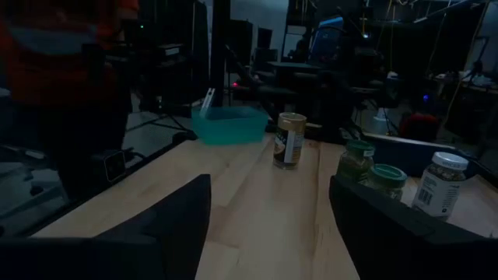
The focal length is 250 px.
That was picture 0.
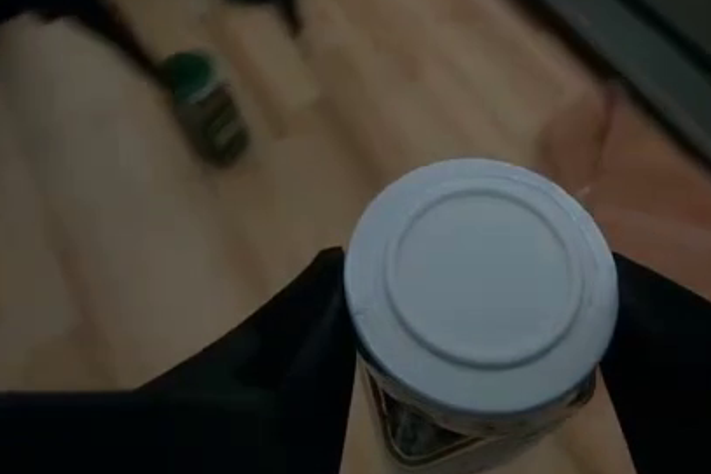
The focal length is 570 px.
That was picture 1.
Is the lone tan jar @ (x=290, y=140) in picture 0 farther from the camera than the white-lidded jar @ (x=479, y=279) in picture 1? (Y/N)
Y
